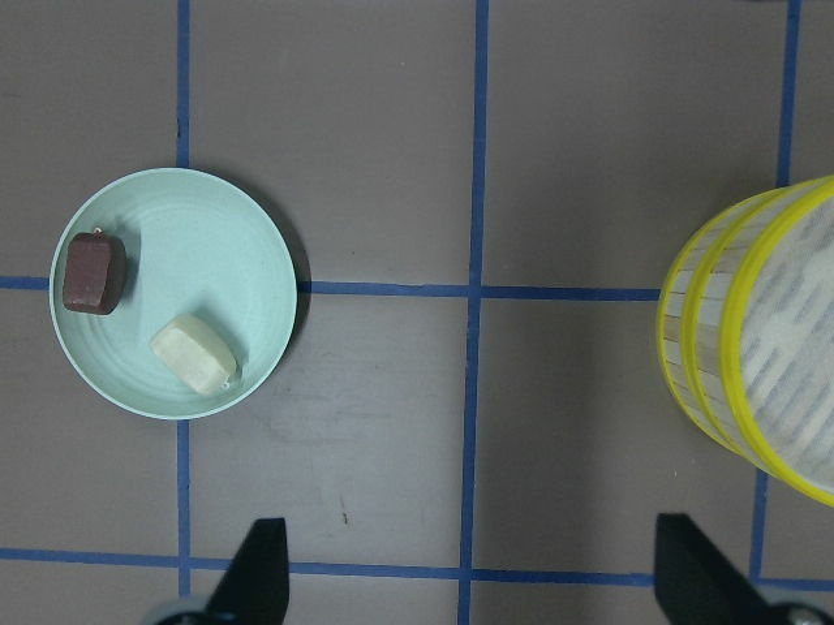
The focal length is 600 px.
Operator: Let's figure out how wide the cream-white bun seen at x=197, y=356 is. (Unit: cm)
Robot: 4.4
Operator: I'm curious how long the dark reddish-brown bun seen at x=91, y=272 is. (Unit: cm)
Robot: 6.2
Operator: What's the biggest dimension of the cream-white bun seen at x=197, y=356? (Unit: cm)
Robot: 6.5
Operator: Measure the dark reddish-brown bun seen at x=91, y=272 to the cream-white bun seen at x=197, y=356, straight line. (Unit: cm)
Robot: 10.3
